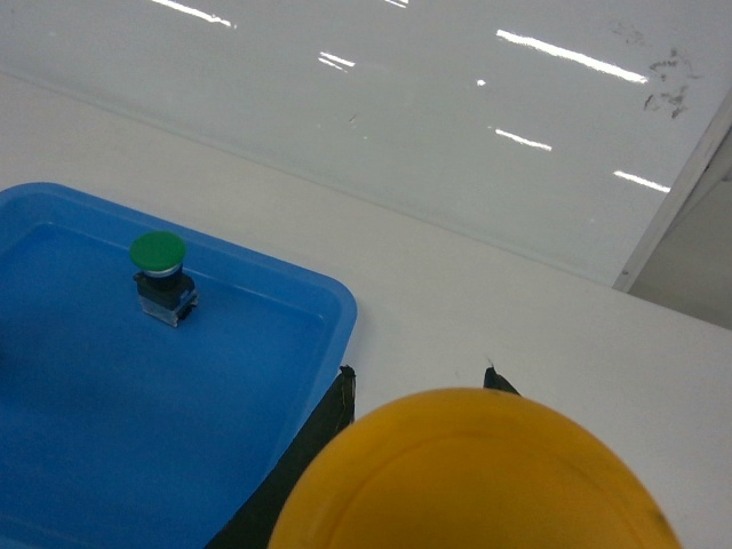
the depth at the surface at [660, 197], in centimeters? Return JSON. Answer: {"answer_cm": 50.0}
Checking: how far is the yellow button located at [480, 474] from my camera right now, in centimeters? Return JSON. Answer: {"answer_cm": 6.4}
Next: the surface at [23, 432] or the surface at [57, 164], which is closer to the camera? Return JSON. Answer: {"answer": "surface at [23, 432]"}
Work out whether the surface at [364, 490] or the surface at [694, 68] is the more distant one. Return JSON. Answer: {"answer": "surface at [694, 68]"}
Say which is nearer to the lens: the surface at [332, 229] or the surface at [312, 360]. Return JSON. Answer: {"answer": "surface at [312, 360]"}
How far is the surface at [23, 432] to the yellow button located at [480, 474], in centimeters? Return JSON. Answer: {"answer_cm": 34.7}
